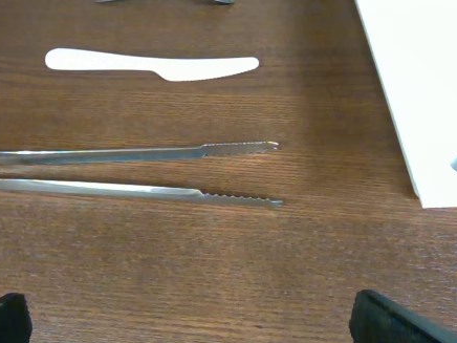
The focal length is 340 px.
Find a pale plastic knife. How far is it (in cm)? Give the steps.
Location: (67, 59)
Edges: (45, 61), (248, 70)
Span in the image = sqrt((248 - 45)^2 + (70 - 61)^2) = 203 px
True span ≈ 17.1 cm
Depth = focal length * true span / span in the image = 340 * 17.1 / 203 = 28.6 cm
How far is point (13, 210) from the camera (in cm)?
22.6
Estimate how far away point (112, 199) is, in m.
0.22
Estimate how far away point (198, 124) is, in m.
0.24
